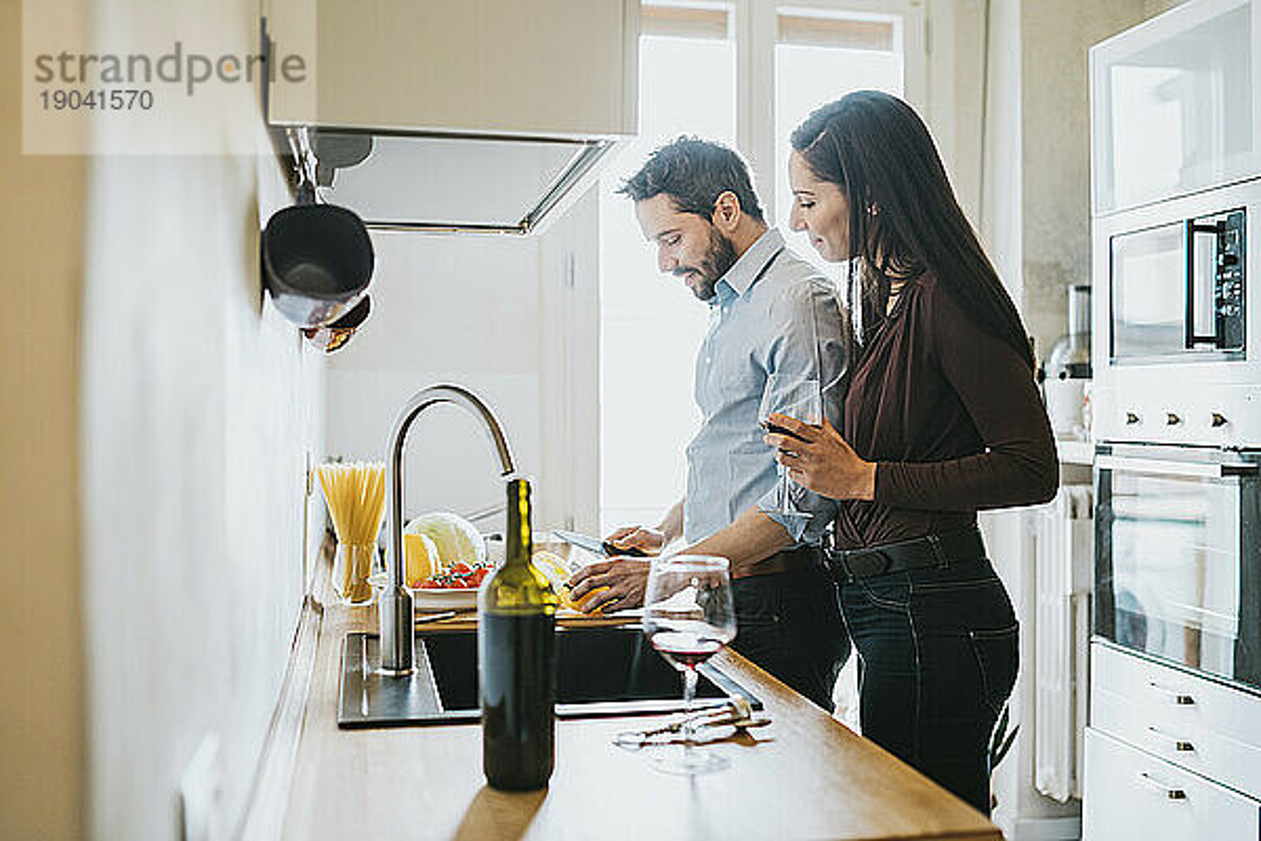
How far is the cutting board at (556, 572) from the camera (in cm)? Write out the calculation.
Opposite edges: (414, 616), (639, 611)
Physical size ≈ 34.5 cm
Size in the image = √((639 − 414)² + (616 − 611)²) = 225 px
Focal length ≈ 1280 px
Depth = focal length × physical size / size in the image = 1280 × 34.5 / 225 = 196.3 cm
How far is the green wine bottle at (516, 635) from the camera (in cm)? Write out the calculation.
Opposite edges: (516, 477), (516, 794)
Physical size ≈ 27.3 cm
Size in the image = 794 − 477 = 317 px
Depth = focal length × physical size / size in the image = 1280 × 27.3 / 317 = 110.2 cm
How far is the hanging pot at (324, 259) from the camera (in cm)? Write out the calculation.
Opposite edges: (317, 203), (317, 329)
Physical size ≈ 13.4 cm
Size in the image = 329 − 203 = 126 px
Depth = focal length × physical size / size in the image = 1280 × 13.4 / 126 = 136.1 cm
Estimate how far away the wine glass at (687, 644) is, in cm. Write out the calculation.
Opposite edges: (689, 556), (689, 774)
Physical size ≈ 21.1 cm
Size in the image = 774 − 556 = 218 px
Depth = focal length × physical size / size in the image = 1280 × 21.1 / 218 = 123.9 cm
